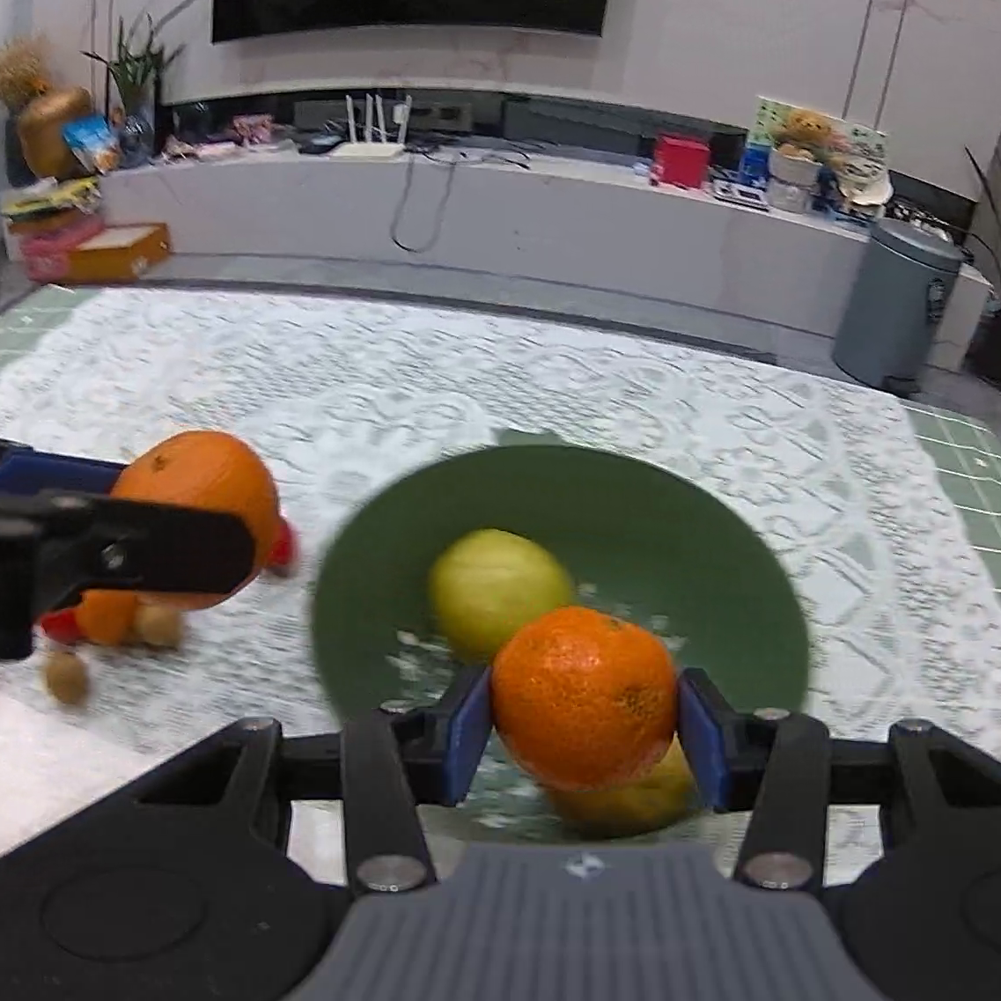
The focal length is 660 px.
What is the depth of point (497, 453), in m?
0.313
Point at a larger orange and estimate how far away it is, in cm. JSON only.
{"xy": [579, 686], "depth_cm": 13.1}
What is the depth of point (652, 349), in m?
0.594
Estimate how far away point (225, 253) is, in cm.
170.9
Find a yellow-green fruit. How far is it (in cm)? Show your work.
Location: (491, 583)
Endpoints: (436, 625), (545, 550)
Apparent size = √((545 - 436)² + (625 - 550)²) = 132 px
True size ≈ 5.9 cm
Distance from the camera = focal length × true size / apparent size = 660 × 5.9 / 132 = 29.5 cm
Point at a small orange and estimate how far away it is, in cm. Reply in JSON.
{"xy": [105, 614], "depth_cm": 26.3}
